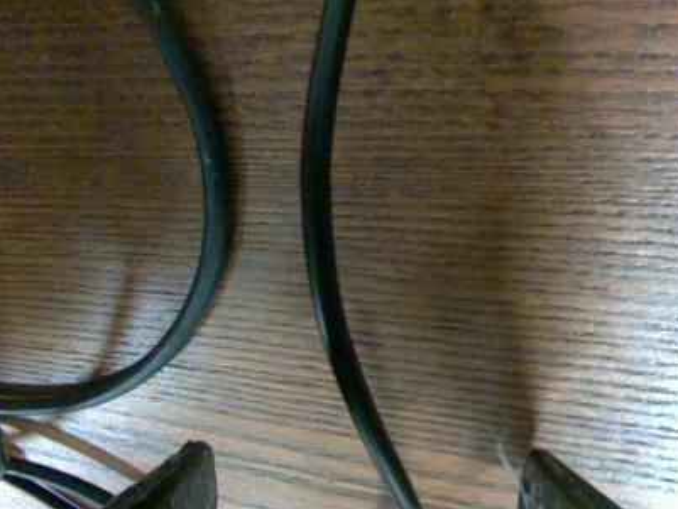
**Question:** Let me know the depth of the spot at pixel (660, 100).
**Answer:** around 6.7cm

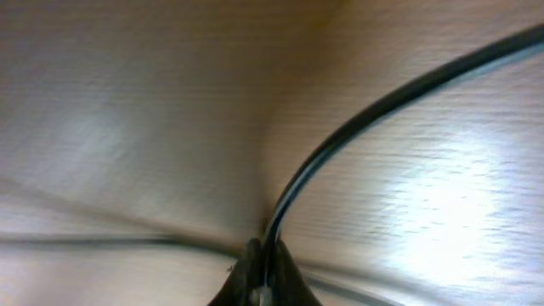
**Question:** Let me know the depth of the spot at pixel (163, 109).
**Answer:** around 7.7cm

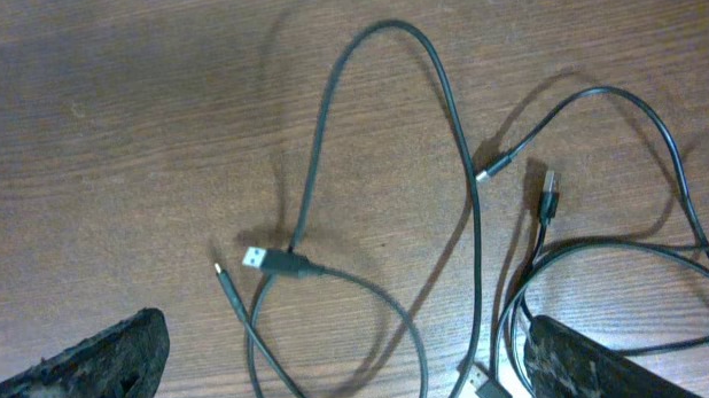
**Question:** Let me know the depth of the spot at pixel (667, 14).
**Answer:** around 23.7cm

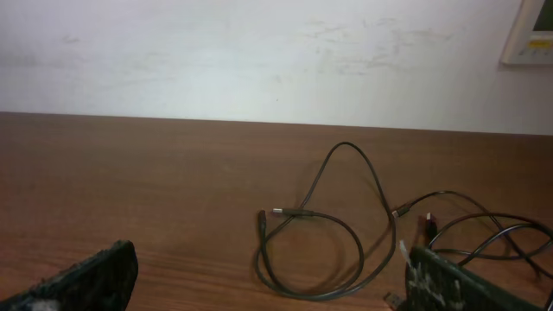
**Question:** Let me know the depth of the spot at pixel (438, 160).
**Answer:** around 48.9cm

